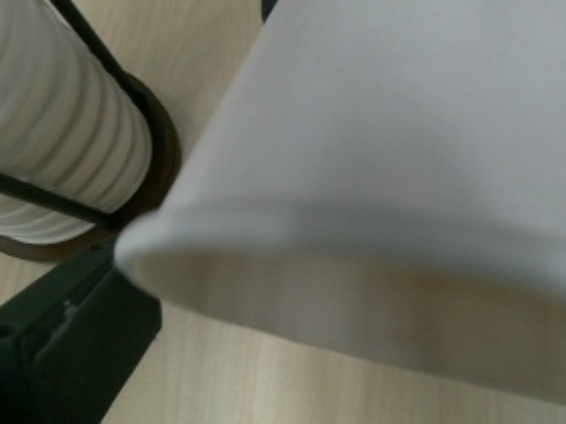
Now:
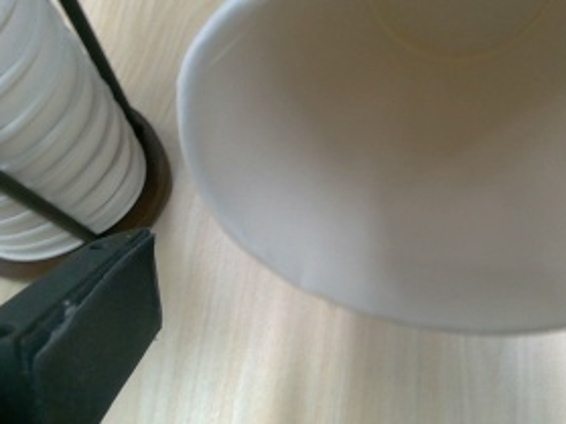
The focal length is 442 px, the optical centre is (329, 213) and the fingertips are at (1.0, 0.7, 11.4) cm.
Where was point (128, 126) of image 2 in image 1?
[127, 98]
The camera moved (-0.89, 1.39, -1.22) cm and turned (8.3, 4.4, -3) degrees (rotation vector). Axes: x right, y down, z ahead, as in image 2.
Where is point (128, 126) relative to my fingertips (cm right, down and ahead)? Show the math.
In image 1: (127, 98)
Lens distortion: small
Without the rotation = (127, 98) rotated by (-8.3, -4.4, 3) degrees = (96, 150)
Disparity in x = 96 - 128 = -32 px
Pixels from centre = 96 - 329 = -233 px
Depth = (focal length * move right - pixels from centre * move ahead) / disparity = (442 * (-0.89) - (-233) * (-1.22)) / (-32) = (-393.38 - 284.26) / (-32) = -677.64 / (-32) = 21.2 cm
Right of the camera = (x - centre x) * depth / focal length = (128 - 329) * 21.2 / 442 = -9.6 cm
Down from the camera = (y - centre y) * depth / focal length = (126 - 213) * 21.2 / 442 = -4.2 cm
From the fingertips = (right, down, depth) - fingertips = (-9.6, -4.2, 21.2) - (1.0, 0.7, 11.4) = (-10.6, -4.9, 9.8) cm
Is that point where the fingertips would close? no
